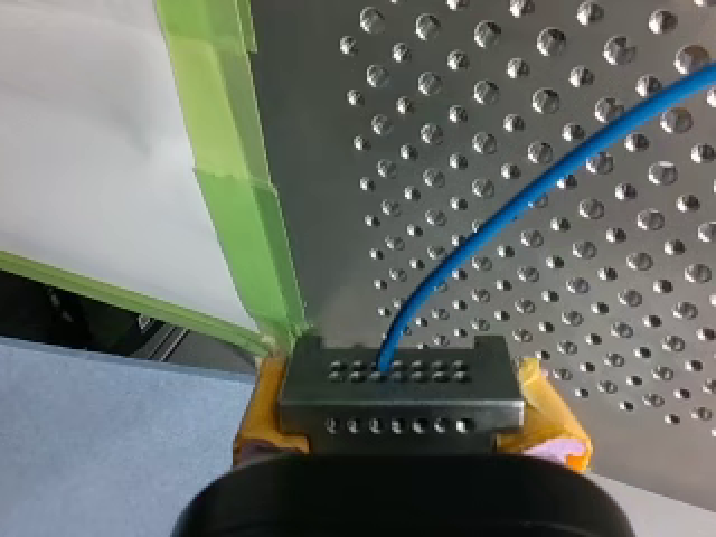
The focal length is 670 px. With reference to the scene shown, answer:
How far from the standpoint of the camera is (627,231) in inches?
9.57

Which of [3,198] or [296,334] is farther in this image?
[3,198]

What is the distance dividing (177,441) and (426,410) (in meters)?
0.404

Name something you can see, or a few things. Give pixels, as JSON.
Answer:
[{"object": "blue cable", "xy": [587, 148]}]

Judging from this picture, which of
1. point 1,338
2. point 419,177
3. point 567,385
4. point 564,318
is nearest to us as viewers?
point 419,177

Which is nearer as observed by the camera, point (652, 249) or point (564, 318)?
point (652, 249)

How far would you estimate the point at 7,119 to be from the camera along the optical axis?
0.376 metres

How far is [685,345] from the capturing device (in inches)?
10.56

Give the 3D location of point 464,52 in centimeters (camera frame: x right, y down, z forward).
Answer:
(3.5, -7.1, 22.3)

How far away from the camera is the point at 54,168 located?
389 mm

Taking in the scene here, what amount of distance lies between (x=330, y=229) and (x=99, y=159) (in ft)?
0.448

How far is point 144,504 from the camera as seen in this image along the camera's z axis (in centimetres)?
54.7

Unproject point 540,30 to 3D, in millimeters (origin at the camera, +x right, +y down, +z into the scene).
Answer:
(56, -73, 207)

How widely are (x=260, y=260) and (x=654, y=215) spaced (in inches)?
7.86

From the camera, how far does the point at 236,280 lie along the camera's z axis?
0.383 meters

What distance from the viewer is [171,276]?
1.365 ft

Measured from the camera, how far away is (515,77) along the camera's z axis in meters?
0.221

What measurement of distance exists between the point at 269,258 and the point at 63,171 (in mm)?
132
